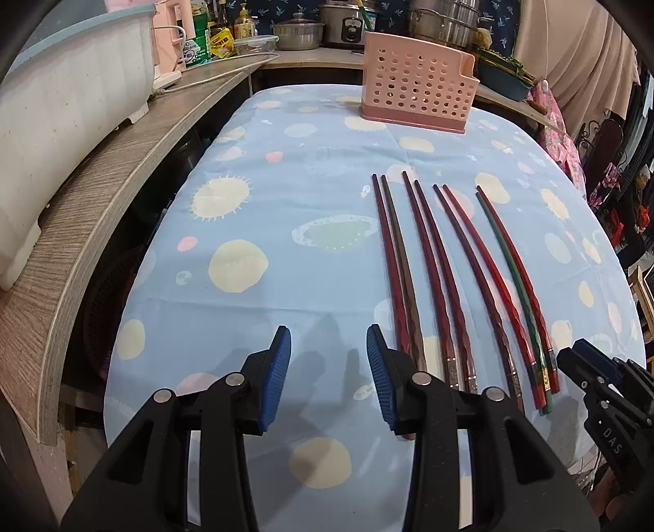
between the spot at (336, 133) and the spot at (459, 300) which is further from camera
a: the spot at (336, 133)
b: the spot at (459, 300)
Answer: a
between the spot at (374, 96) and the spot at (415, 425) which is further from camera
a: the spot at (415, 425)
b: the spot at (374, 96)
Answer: b
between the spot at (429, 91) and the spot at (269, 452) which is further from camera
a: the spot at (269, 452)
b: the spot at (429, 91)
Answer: b
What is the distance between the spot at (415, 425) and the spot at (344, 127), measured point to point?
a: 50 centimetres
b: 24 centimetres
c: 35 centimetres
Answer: c
